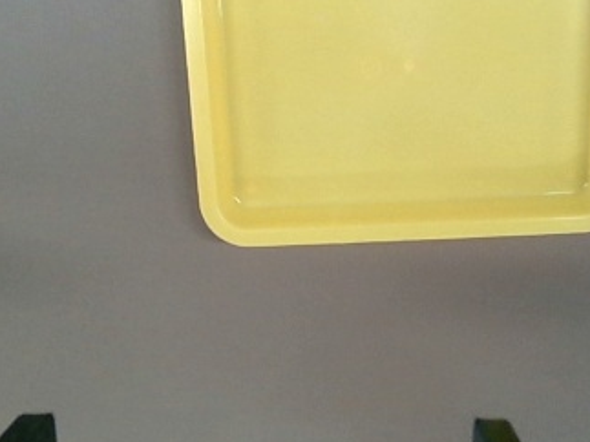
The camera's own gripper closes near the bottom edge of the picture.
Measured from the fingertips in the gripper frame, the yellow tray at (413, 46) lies 3.4 inches to the right, 4.5 inches up and 15.5 inches forward.
